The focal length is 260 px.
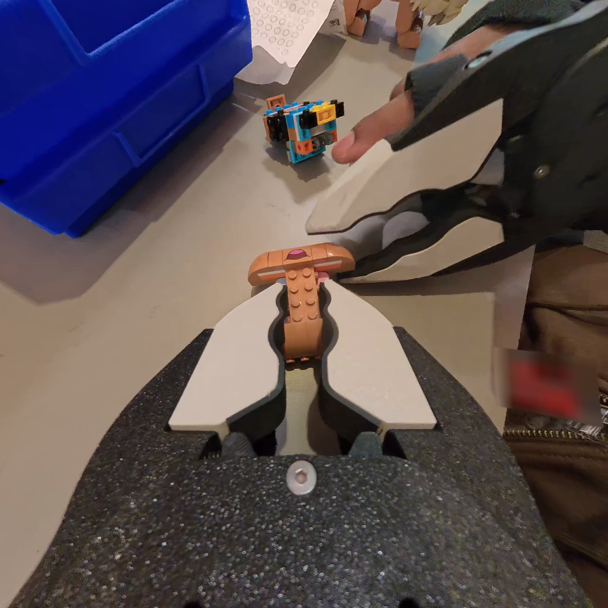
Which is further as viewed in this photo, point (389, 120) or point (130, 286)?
point (130, 286)

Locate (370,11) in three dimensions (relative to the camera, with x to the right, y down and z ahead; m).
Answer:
(0.077, -0.335, 0.292)

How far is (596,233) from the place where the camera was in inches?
7.65

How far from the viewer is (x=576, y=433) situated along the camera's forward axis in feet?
0.466

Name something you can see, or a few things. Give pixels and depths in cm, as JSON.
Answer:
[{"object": "grey table", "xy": [98, 329], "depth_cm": 15.0}, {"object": "curved tan cap", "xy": [296, 260], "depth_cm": 13.8}, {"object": "blue plastic bin", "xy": [115, 115], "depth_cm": 13.8}, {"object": "small multi-coloured brick build", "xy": [302, 131], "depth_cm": 17.8}, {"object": "white sheet", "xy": [283, 29], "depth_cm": 22.1}]

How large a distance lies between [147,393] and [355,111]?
0.278m

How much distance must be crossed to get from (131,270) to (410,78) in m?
0.184

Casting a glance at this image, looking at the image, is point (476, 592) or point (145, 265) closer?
point (476, 592)

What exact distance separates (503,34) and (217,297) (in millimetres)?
184

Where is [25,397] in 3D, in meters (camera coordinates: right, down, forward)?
(-0.147, 0.049, 0.135)

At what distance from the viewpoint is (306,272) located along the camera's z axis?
13.9cm

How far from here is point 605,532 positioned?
0.122 meters

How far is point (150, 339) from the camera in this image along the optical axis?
150mm

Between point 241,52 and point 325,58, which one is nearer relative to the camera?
point 241,52

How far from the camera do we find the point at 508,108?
0.317ft

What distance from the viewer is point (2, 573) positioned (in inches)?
4.35

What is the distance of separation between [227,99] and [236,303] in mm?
198

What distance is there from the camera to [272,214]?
189 millimetres
